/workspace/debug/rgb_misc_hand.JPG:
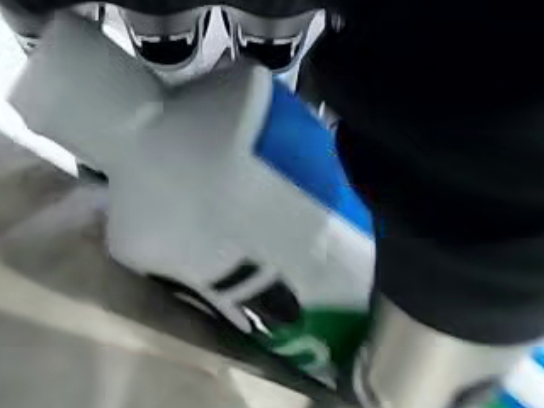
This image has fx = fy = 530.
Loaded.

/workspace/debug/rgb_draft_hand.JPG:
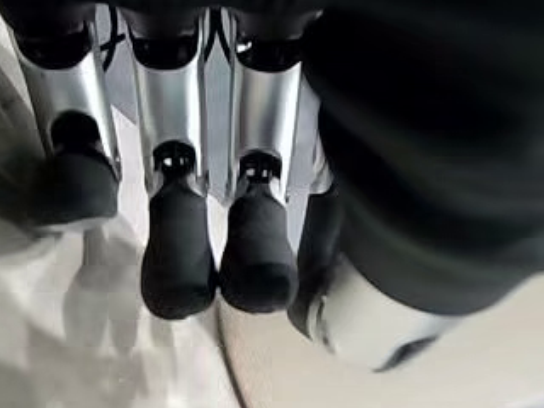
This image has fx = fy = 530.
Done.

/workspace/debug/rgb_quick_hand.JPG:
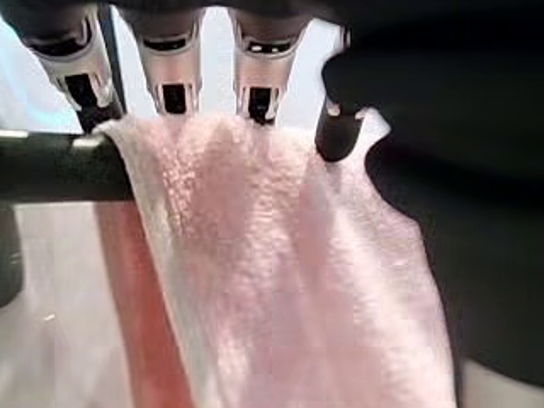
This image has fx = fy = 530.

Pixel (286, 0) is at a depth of 87 millimetres.
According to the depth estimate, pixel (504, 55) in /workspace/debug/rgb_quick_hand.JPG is 50 millimetres from the camera.
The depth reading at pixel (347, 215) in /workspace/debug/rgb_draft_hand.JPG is 81 millimetres.
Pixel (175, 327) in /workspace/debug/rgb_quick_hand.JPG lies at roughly 151 millimetres from the camera.
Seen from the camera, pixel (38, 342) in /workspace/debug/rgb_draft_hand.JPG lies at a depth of 90 millimetres.
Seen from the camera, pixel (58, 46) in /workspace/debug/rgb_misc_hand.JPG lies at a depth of 106 millimetres.
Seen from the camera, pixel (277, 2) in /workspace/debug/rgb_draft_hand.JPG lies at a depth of 73 millimetres.
